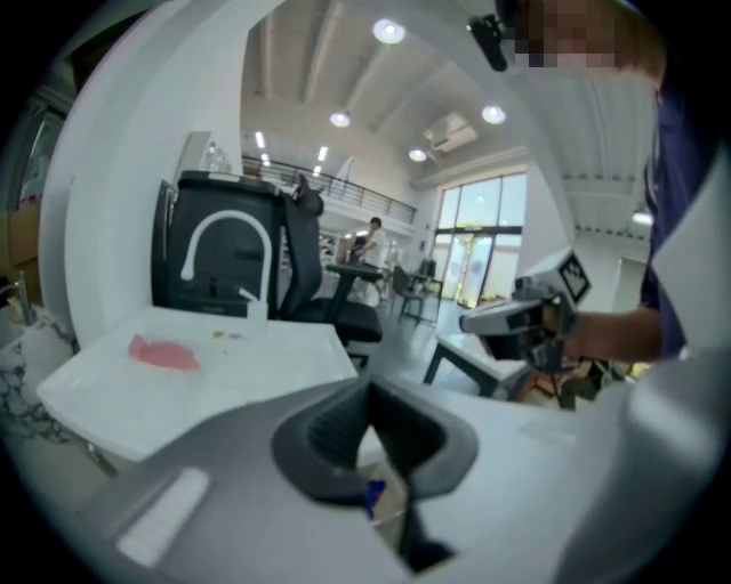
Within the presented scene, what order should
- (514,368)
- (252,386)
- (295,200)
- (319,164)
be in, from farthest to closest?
(319,164) > (295,200) > (514,368) > (252,386)

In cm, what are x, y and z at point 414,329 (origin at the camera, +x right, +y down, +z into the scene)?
(61.8, 44.1, 223.2)

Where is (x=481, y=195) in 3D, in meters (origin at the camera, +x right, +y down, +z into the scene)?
(3.560, -3.164, 4.371)

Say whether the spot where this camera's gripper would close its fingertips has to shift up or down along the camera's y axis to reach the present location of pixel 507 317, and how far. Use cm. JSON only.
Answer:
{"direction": "up", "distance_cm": 2.8}

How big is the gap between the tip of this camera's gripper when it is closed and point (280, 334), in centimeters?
50.9

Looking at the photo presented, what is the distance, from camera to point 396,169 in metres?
5.605

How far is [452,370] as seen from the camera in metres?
1.364

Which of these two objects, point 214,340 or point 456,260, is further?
point 456,260

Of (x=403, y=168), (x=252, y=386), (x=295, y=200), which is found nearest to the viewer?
(x=252, y=386)

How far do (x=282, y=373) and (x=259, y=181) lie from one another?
2.350ft

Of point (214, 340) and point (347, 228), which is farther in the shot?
point (347, 228)

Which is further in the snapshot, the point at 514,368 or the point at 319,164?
the point at 319,164

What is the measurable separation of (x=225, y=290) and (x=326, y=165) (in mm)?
6149

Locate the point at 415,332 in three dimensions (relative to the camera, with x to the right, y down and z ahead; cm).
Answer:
(59.9, 46.1, 210.8)

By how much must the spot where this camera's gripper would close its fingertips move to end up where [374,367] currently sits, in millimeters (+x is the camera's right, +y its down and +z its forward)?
(39, 474, 1098)

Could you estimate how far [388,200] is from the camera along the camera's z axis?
598.8 centimetres

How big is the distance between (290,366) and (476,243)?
5673 millimetres

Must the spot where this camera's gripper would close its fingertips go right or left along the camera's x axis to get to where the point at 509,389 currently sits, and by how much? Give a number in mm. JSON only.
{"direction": "right", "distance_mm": 1003}

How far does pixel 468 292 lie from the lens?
4664mm

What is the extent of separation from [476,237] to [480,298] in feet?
6.164

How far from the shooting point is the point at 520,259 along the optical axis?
10.555ft

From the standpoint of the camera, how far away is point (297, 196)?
2.394 ft

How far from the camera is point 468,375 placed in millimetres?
659

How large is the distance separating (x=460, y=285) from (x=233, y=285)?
5.520 metres

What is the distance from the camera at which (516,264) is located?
330.3cm

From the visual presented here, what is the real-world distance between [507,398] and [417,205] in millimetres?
7164

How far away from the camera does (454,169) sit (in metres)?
4.478
